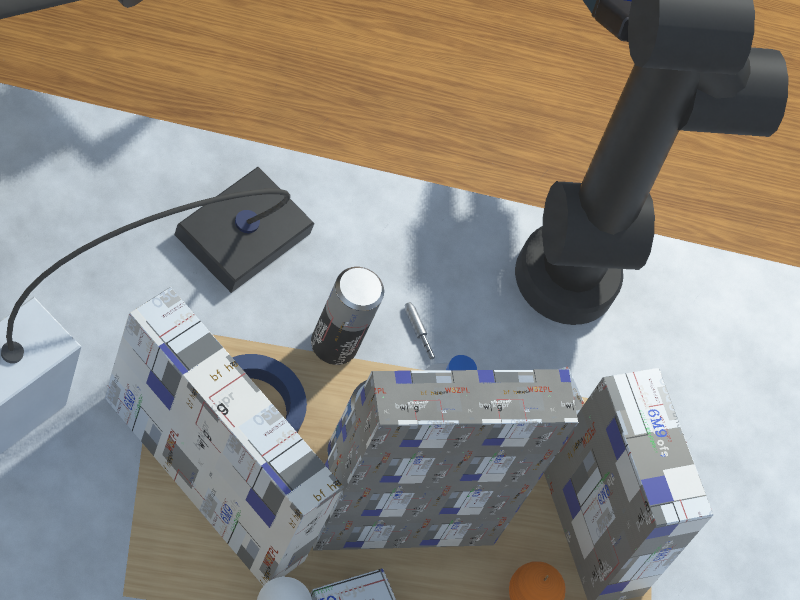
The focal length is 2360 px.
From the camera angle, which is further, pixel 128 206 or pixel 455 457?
pixel 128 206

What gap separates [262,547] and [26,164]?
21.10 inches

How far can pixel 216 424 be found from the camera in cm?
232.3

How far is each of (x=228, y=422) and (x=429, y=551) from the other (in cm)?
31.7

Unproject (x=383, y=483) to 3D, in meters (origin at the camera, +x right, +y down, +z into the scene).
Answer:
(-0.016, 0.182, 2.342)

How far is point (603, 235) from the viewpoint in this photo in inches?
101.06

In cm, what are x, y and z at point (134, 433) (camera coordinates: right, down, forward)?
(-28.0, 14.1, 249.1)

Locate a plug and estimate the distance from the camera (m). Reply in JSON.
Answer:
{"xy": [418, 327], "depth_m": 2.625}

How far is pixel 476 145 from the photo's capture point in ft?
12.28

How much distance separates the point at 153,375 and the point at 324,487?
218mm

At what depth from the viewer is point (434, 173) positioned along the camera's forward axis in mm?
3698

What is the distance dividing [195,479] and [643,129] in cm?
58.6

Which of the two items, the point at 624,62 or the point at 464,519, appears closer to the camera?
the point at 464,519

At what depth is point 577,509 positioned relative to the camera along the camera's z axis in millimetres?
2514

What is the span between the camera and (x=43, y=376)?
92.69 inches

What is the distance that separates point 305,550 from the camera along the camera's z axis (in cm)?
242.5

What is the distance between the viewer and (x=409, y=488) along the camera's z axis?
2.36 meters

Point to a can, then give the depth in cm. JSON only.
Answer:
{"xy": [347, 315], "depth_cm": 249.1}

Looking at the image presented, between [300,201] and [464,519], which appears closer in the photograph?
[464,519]
